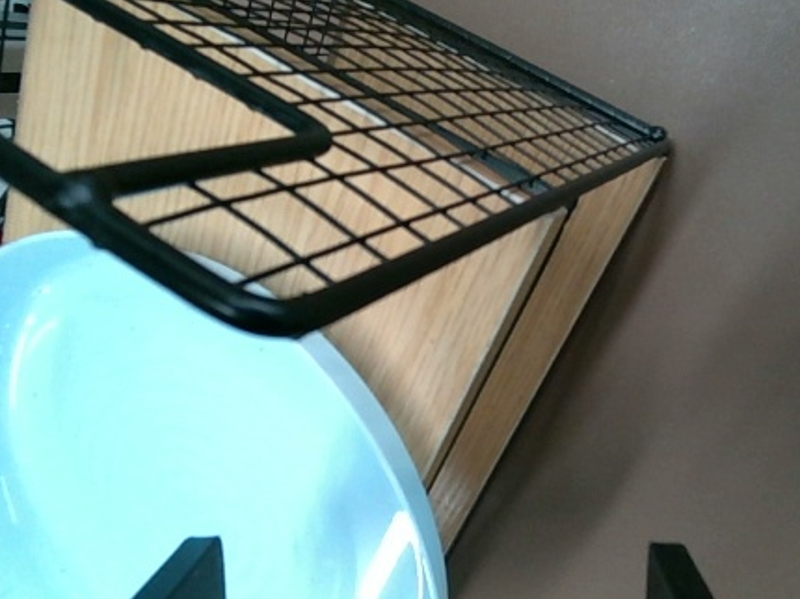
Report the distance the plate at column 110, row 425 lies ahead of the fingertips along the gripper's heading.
0.061 m
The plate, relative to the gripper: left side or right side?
left
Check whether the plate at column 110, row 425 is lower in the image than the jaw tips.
no
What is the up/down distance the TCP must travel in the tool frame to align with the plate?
0.013 m up
